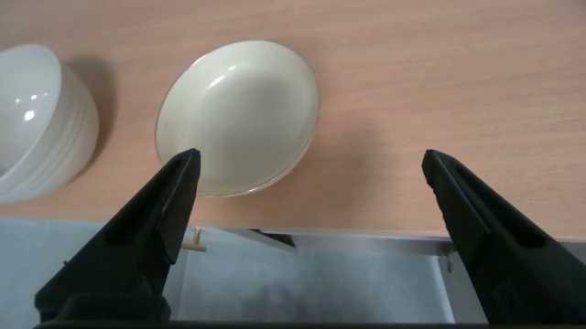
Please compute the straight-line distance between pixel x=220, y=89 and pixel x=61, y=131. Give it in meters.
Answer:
approximately 0.131 meters
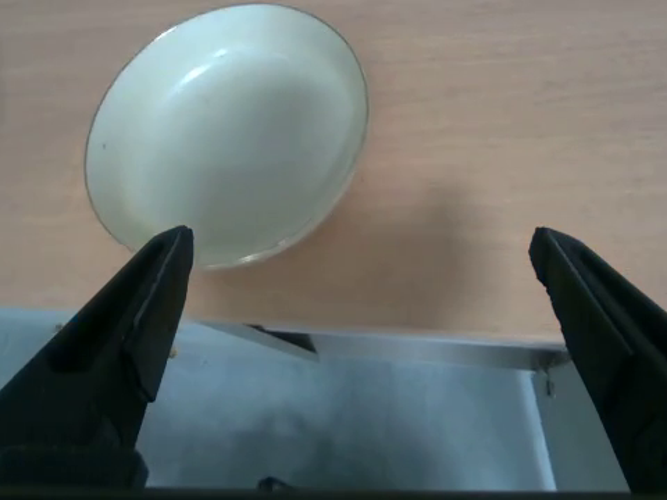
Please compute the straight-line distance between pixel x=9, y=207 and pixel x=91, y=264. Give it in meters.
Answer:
approximately 0.071 meters
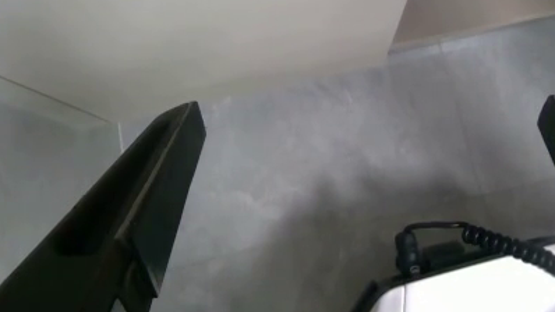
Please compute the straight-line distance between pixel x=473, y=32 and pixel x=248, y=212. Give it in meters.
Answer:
approximately 0.429 meters
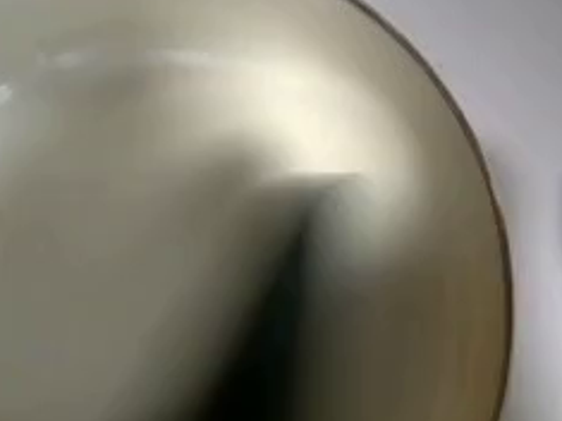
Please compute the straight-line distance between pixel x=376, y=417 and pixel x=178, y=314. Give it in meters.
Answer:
approximately 0.042 meters
